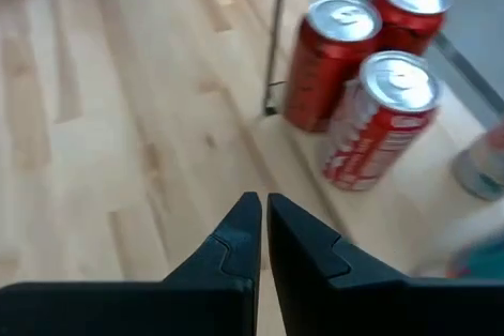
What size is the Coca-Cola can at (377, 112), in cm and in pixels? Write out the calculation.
Actual span ≈ 12.4 cm
Endpoints: (323, 172), (425, 61)
Span in pixels = √((425 - 323)² + (172 - 61)²) = 151 px
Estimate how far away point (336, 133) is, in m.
0.280
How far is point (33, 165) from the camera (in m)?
0.379
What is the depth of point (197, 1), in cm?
52.4
